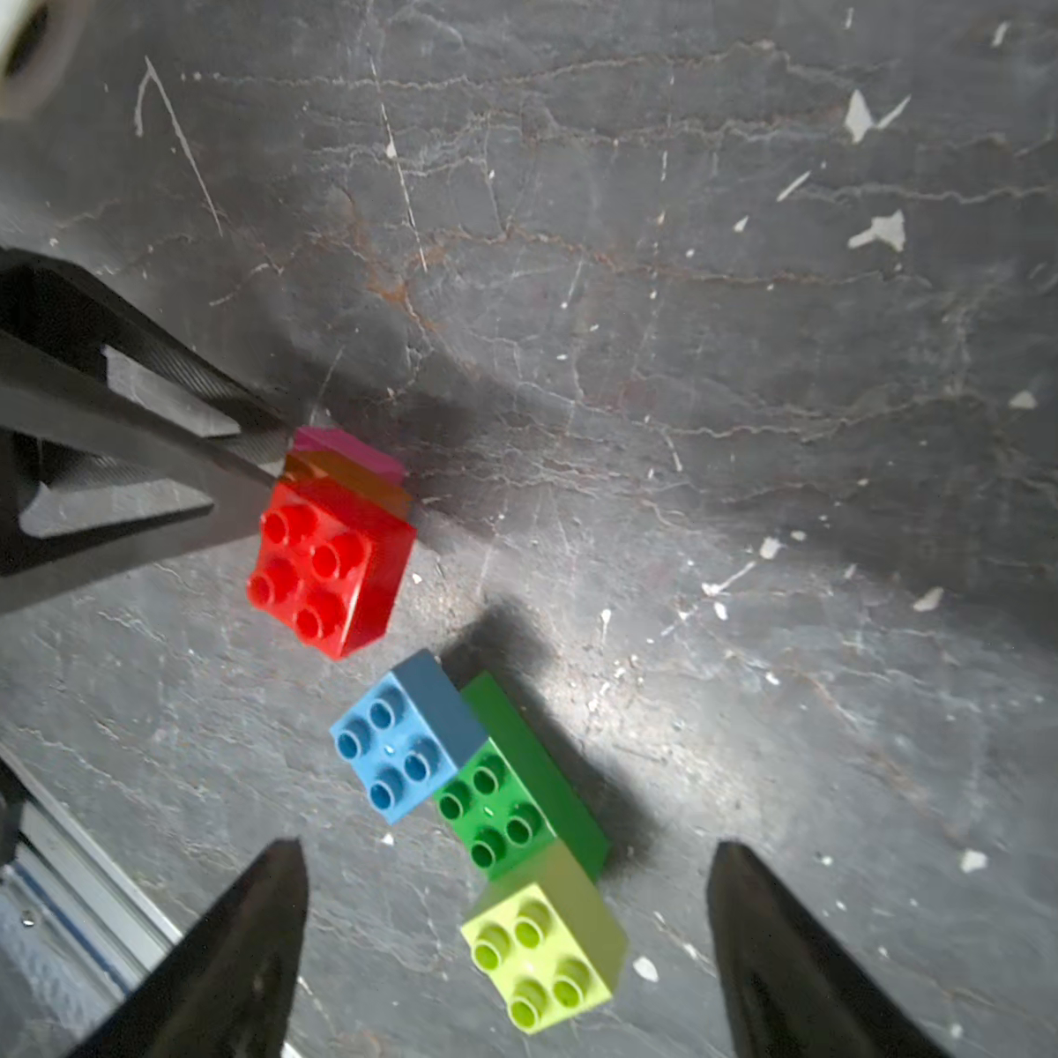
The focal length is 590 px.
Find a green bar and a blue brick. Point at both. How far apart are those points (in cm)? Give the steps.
Green bar: at (508, 806), depth ≈ 17.8 cm
Blue brick: at (408, 736), depth ≈ 16.4 cm
Offset in the image plane ≈ 3.6 cm
Depth offset = 17.8 − 16.4 = 1.4 cm
Distance = √(offset in the image plane² + depth offset²) = √(3.6² + 1.4²) = 3.9 cm
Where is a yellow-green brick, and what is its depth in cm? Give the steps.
Position in the image: (543, 935)
Opposite edges: (489, 977), (604, 905)
Apparent size = √((604 − 489)² + (977 − 905)²) = 136 px
Physical size ≈ 3.6 cm
Distance = focal length × physical size ÷ apparent size = 590 × 3.6 ÷ 136 = 15.6 cm
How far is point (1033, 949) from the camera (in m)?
0.143
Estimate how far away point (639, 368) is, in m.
0.162
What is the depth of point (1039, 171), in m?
0.123
